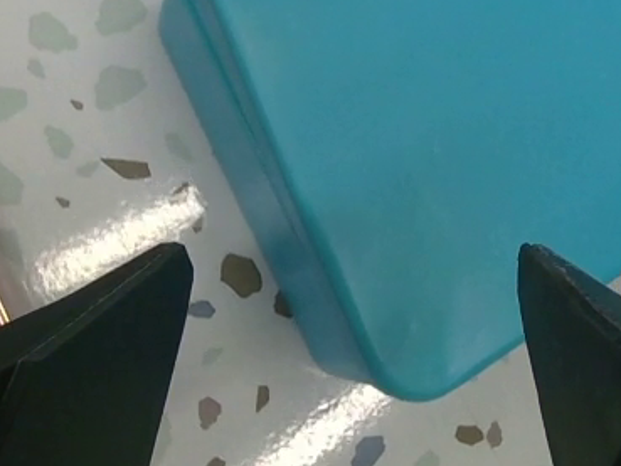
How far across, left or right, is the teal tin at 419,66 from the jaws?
Right by 2.0 cm
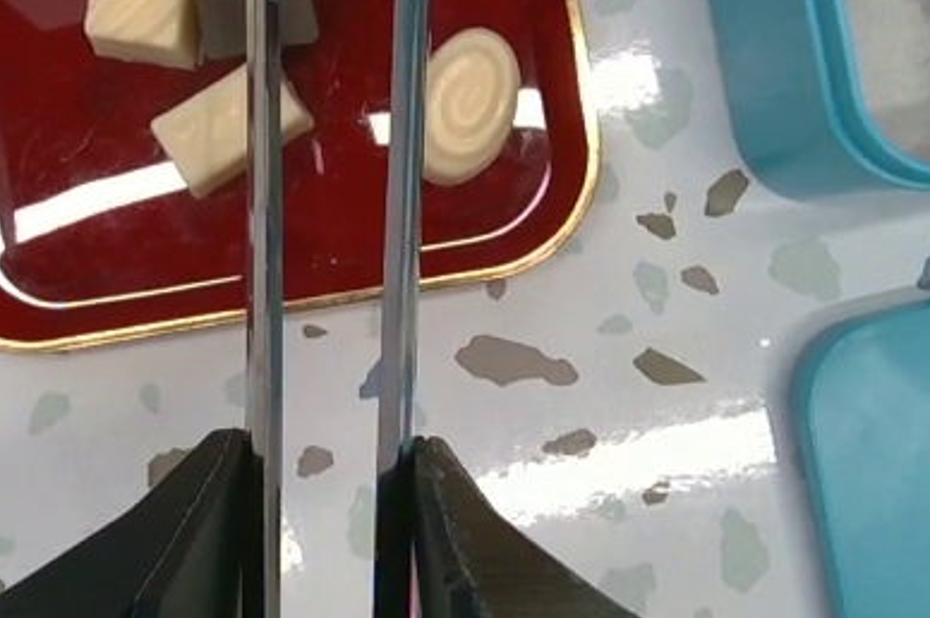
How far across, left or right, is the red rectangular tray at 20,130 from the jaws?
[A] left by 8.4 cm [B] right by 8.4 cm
A
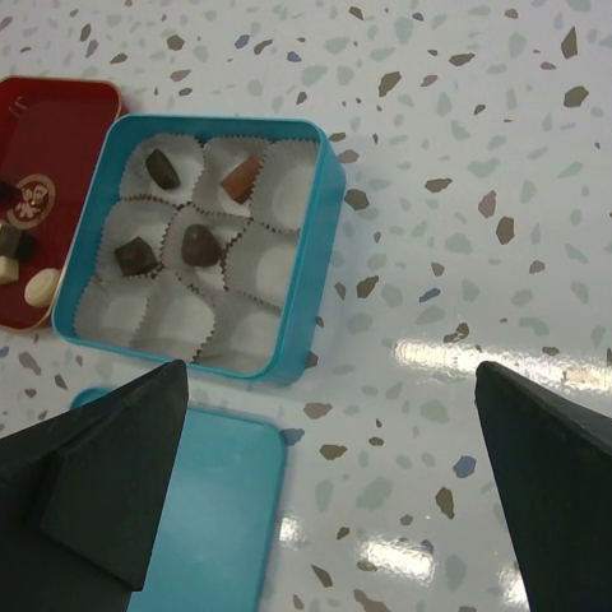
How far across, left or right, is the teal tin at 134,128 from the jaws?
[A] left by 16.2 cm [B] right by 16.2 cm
A
